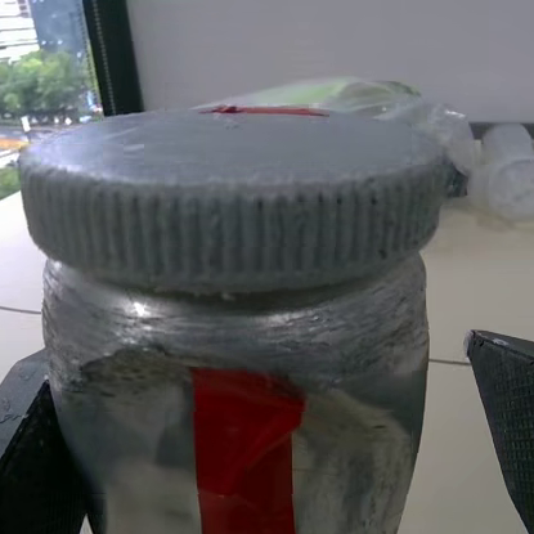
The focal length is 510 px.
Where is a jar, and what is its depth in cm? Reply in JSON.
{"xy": [237, 315], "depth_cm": 5.7}
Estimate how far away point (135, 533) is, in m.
0.070
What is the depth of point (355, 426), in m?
0.061
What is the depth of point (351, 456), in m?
0.063
